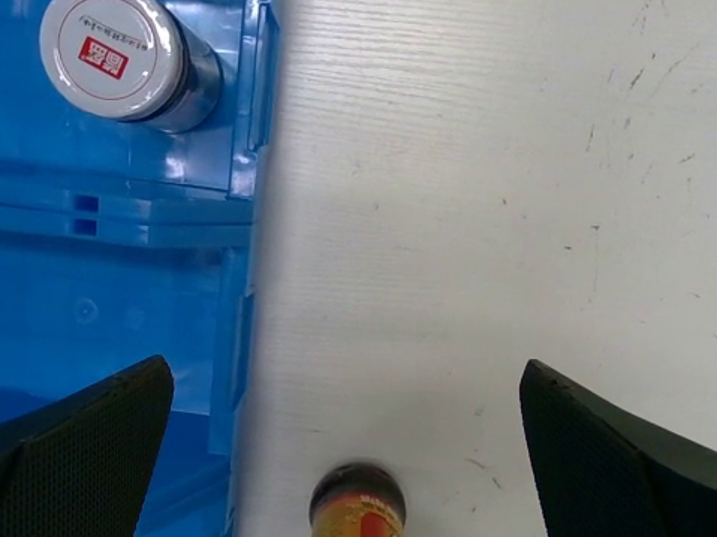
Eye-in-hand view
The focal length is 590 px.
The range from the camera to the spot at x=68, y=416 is 4.0 in.
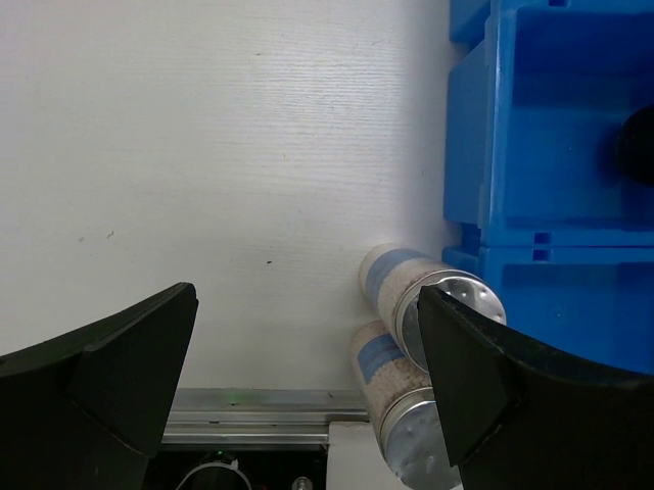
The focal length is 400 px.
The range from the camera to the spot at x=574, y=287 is 14.5 in.
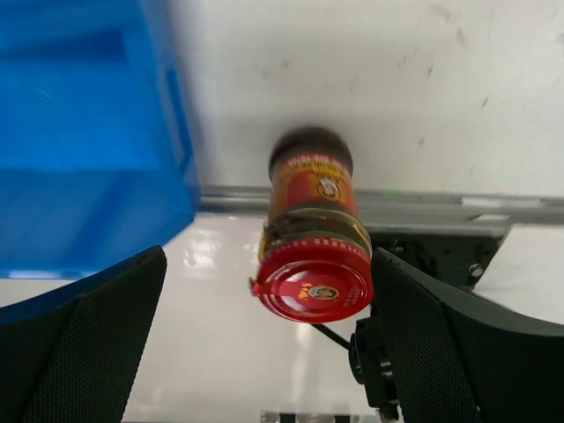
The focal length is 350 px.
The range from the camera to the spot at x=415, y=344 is 4.0 in.
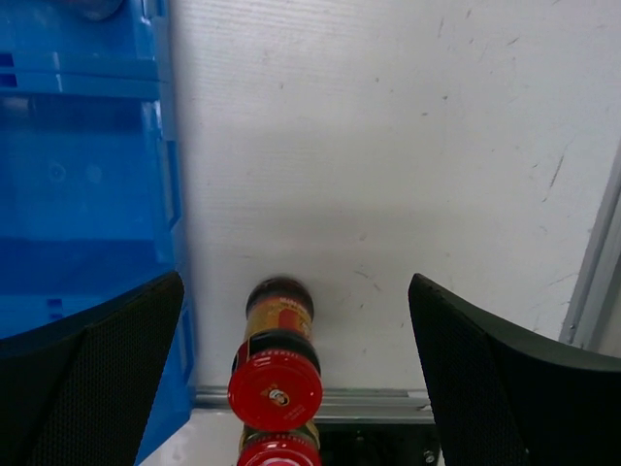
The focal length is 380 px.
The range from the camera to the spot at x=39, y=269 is 11.7 in.
